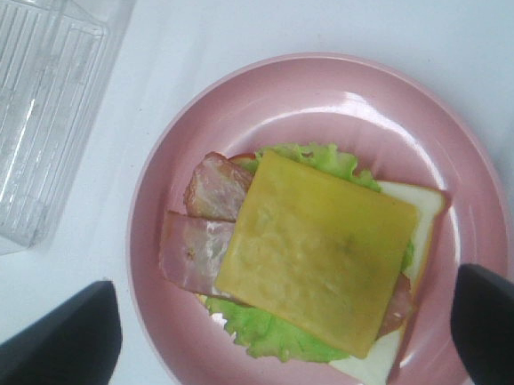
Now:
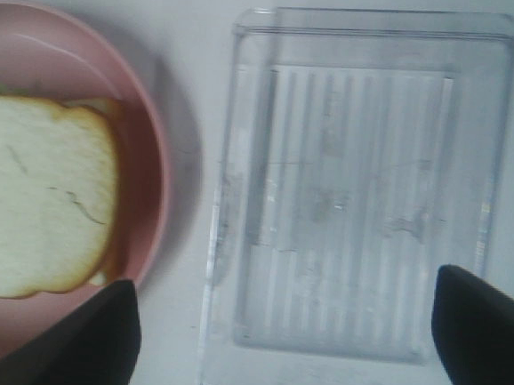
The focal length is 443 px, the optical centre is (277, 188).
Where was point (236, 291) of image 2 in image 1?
out of view
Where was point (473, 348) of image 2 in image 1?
on the gripper
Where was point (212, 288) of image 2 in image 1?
out of view
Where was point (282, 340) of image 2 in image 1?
out of view
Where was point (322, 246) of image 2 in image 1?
out of view
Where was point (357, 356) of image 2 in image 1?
out of view
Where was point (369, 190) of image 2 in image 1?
out of view
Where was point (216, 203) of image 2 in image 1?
out of view
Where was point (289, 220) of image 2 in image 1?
out of view
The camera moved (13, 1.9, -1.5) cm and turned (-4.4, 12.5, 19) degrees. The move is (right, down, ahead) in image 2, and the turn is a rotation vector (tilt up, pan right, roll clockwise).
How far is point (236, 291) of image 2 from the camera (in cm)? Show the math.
In image 1: out of view, so can't triangulate
Estimated depth ≈ 27.2 cm
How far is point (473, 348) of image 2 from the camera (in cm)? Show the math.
In image 1: it moves with the camera, so can't triangulate
Estimated depth ≈ 9.9 cm
